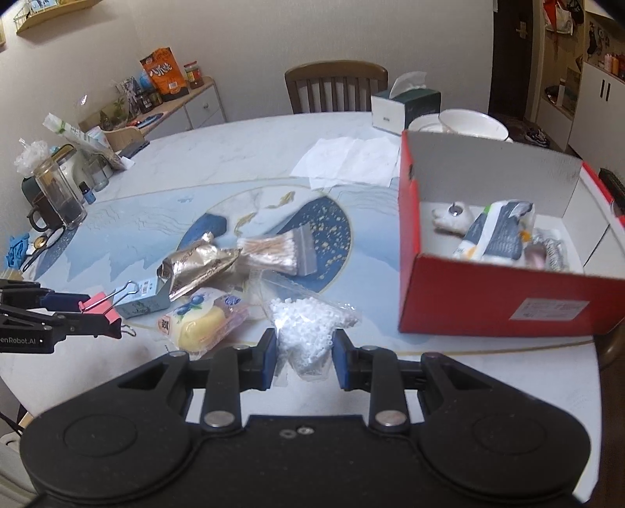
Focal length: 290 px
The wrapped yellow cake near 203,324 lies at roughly 250 mm from the camera.
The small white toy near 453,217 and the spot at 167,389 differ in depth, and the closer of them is the spot at 167,389.
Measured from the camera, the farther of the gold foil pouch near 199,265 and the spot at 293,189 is the spot at 293,189.
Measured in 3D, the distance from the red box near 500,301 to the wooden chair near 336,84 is 1224 mm.
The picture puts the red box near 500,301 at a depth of 192 mm.
